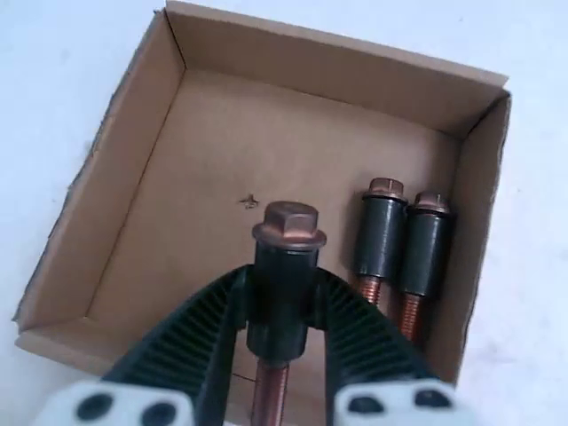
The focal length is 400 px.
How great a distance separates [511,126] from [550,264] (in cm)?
6.9

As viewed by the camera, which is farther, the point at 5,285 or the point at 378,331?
the point at 5,285

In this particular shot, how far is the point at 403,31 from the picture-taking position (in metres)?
0.217

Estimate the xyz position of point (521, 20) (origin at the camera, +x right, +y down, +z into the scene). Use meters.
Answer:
(0.122, -0.103, 0.214)

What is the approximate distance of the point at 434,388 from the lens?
3.02 inches

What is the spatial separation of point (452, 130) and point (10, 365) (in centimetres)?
23.7

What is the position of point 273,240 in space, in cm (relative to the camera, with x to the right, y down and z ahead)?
(-0.5, 0.7, 10.7)

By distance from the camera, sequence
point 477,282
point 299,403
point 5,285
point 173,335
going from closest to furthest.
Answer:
point 173,335 → point 477,282 → point 299,403 → point 5,285

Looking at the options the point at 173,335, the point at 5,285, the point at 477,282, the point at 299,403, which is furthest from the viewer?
the point at 5,285

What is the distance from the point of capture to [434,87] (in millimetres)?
169

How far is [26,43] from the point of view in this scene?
236mm

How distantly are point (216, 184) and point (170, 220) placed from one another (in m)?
0.028

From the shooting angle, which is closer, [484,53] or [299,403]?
[299,403]

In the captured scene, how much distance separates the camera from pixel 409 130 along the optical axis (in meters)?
0.197

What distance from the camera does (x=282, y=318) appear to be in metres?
0.115

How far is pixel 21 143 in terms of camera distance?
0.218m

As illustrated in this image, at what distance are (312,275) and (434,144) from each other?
0.112 meters

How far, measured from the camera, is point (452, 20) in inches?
8.54

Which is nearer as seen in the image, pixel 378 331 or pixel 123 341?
pixel 378 331

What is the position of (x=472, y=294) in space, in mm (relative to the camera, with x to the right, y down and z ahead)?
(62, 28, 140)

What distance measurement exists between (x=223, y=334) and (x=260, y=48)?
0.139m

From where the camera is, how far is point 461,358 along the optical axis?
0.137m
